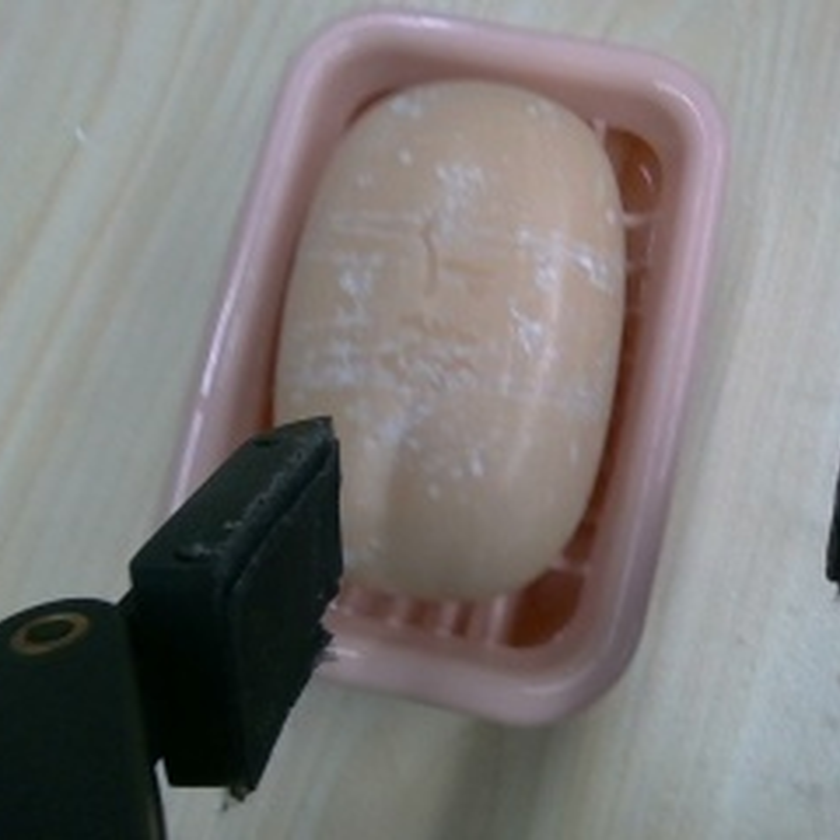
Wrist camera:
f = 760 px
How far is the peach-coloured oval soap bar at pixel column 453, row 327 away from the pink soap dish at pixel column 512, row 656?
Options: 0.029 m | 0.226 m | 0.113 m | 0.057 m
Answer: 0.057 m
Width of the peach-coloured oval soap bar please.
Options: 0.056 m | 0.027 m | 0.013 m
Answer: 0.056 m
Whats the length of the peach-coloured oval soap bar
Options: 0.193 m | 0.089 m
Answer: 0.089 m
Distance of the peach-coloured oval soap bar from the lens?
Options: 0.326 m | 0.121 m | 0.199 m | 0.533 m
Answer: 0.121 m
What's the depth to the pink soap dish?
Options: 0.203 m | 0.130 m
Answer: 0.130 m
